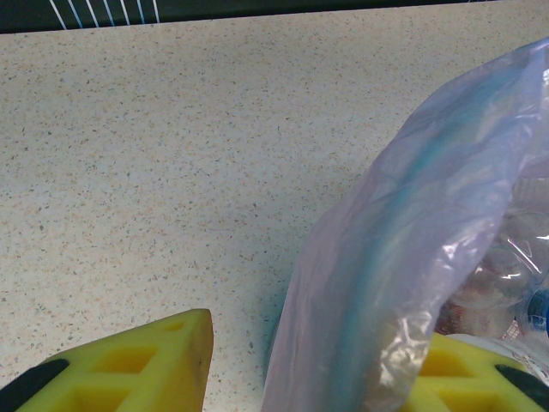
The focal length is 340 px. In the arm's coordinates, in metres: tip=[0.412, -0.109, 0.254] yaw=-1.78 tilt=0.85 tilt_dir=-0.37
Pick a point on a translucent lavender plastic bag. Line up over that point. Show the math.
Translucent lavender plastic bag: at (403, 257)
Going straight down, the gripper lands at: (233, 331)
Offset right in the picture ≈ 0.015 m
Offset up in the picture ≈ 0.011 m
Picture right, in the arm's axes = (cos(yaw), sin(yaw)) = (cos(-1.78), sin(-1.78)) = (-0.208, -0.978)
Picture up, in the arm's axes = (-sin(yaw), cos(yaw)) = (0.978, -0.208)
Move = offset right × picture right + offset up × picture up = 0.015 × (-0.208, -0.978) + 0.011 × (0.978, -0.208) = (0.008, -0.017) m
Goal = tip + move = (0.412, -0.109) + (0.008, -0.017) = (0.420, -0.126) m
Length of the move = √(0.008² + (-0.017)²) = 0.019 m
Already lined up (within 0.02 m)? 0.019 < 0.02, so yes
